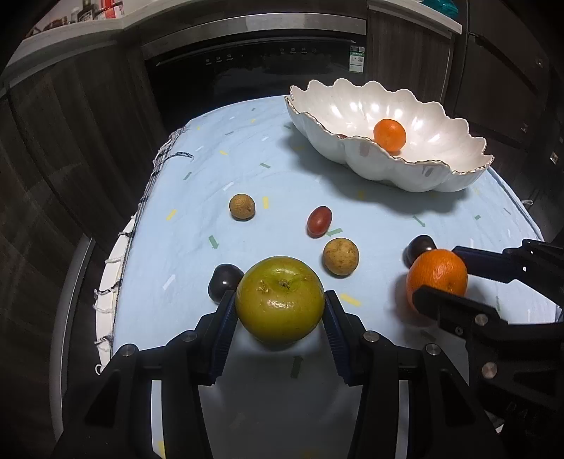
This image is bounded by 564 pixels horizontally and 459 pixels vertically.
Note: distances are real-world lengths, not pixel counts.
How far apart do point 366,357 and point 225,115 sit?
42.1cm

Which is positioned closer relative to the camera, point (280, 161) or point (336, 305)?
point (336, 305)

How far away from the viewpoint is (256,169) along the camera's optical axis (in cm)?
23.7

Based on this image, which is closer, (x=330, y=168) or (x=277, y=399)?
(x=277, y=399)

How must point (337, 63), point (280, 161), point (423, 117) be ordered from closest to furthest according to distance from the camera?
point (280, 161) → point (423, 117) → point (337, 63)

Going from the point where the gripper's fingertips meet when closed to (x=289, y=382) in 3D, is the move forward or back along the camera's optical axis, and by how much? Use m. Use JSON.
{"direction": "back", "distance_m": 0.020}

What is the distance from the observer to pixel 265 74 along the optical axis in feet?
1.43

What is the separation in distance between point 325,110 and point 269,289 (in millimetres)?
302

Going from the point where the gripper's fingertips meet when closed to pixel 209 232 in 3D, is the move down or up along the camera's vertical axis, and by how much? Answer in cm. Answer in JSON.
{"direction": "up", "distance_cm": 4.2}

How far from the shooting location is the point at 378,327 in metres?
0.13

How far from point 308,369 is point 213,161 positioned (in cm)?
24.7

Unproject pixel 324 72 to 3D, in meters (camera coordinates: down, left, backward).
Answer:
(-0.444, -0.118, -0.439)

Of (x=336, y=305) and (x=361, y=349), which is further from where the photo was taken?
(x=336, y=305)

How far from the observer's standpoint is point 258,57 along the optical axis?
0.39 m

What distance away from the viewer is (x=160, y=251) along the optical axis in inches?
6.83

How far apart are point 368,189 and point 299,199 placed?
75 millimetres

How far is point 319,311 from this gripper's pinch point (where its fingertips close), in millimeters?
34

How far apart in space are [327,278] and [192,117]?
58.6cm

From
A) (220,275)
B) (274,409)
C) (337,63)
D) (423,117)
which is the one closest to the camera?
(274,409)

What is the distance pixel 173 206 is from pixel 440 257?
0.774 feet

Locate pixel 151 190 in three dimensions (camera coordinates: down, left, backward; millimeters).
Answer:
(-60, 152, -223)

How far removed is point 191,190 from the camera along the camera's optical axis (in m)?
0.22

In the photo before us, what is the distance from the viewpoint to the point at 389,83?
45.0cm

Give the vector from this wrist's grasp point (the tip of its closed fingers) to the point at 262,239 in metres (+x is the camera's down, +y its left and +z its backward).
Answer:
(-0.036, 0.014, -0.047)

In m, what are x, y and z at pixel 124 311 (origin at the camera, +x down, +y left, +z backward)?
(0.057, 0.126, -0.138)

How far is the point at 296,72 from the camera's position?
1.437 feet

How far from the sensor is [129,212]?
1.366 ft
